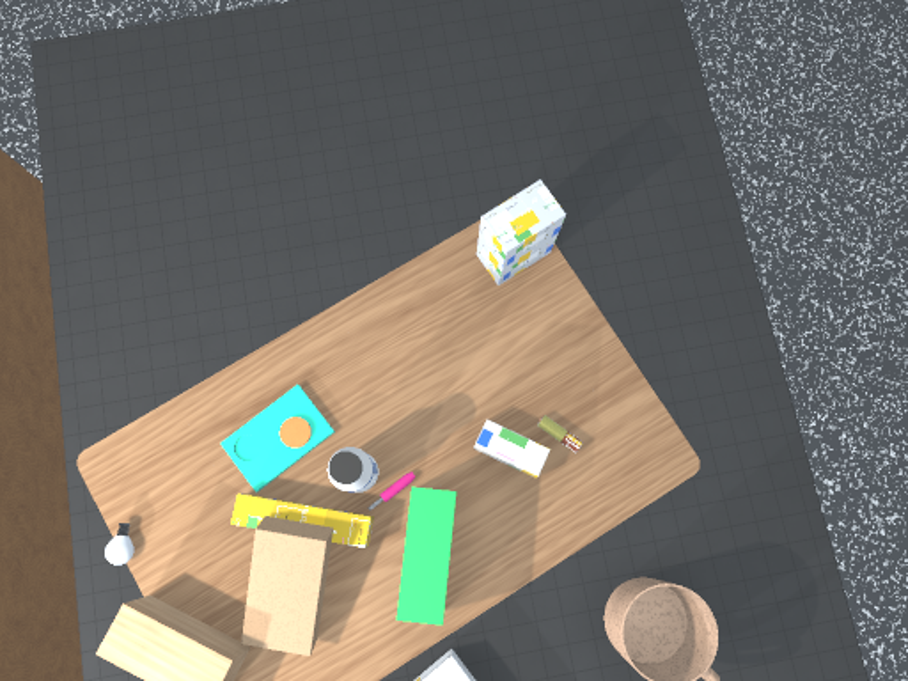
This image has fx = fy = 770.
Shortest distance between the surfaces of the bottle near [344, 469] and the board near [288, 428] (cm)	2.8
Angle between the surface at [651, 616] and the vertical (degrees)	90
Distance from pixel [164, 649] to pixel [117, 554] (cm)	11.5
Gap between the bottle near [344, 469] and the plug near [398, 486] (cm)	1.2
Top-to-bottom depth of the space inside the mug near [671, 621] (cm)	8.1
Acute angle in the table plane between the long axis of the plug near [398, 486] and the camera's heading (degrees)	49
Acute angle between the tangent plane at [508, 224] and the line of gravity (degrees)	90
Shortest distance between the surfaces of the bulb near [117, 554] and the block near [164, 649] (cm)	4.0
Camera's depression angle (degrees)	78
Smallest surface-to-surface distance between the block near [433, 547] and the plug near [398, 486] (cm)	0.7
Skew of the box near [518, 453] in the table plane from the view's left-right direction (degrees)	25
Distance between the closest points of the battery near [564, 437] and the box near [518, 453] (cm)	1.5
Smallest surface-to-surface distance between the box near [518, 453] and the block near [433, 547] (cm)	5.0
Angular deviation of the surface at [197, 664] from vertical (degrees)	90
